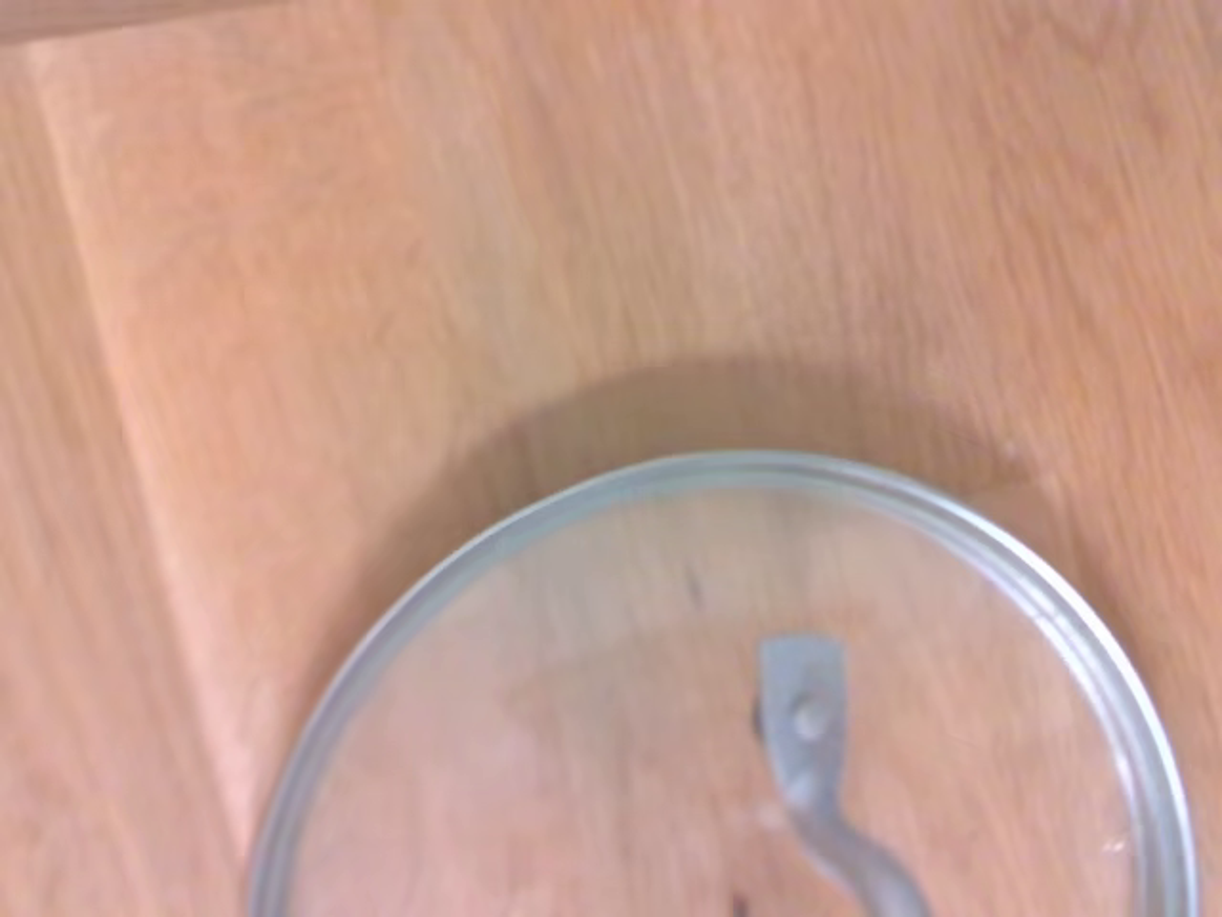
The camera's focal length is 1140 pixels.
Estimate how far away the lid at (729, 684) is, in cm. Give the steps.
Physical size ≈ 14.9 cm
Edge pixels: (333, 684), (1140, 684)
Size in the image = 1140 − 333 = 807 px
Distance = focal length × physical size / size in the image = 1140 × 14.9 / 807 = 21.0 cm
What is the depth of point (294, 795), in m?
0.193
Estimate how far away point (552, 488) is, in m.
0.203
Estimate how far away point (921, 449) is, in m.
0.214
